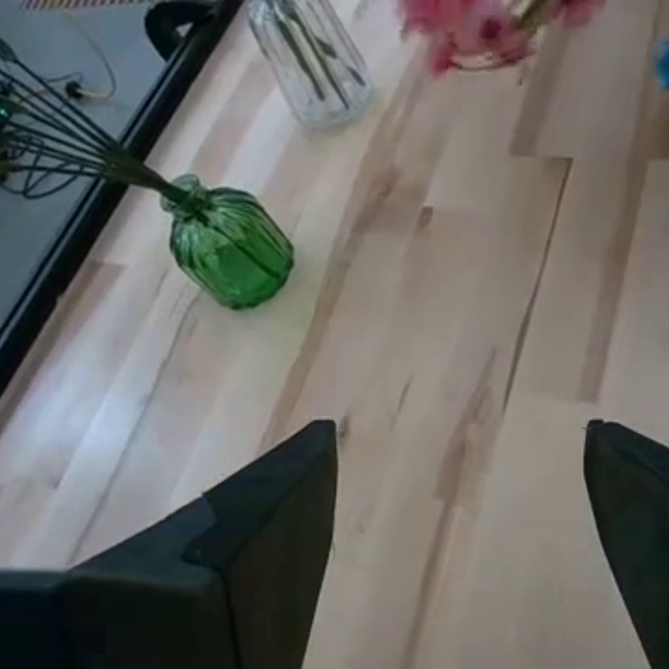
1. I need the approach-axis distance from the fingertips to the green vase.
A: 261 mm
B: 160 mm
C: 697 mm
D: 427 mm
A
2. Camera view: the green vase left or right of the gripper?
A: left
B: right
A
